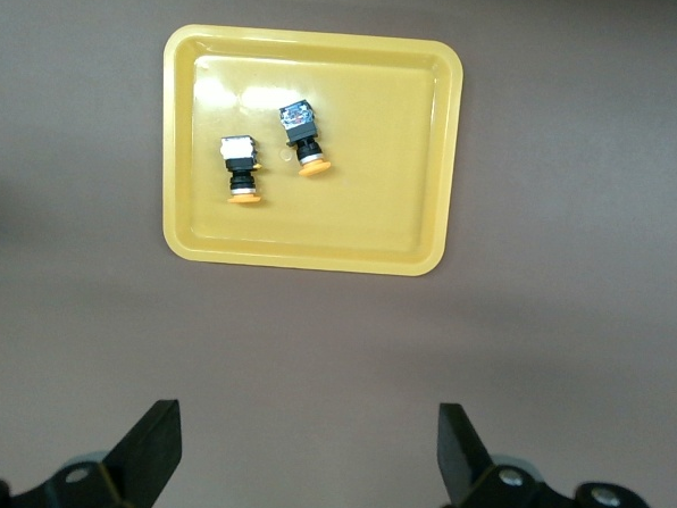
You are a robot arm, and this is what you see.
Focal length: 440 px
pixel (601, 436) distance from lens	0.578 m.
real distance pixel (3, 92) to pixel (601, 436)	0.871 m.
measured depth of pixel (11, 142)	0.534 m.
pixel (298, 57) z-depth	0.507 m.
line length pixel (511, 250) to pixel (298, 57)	0.345 m.
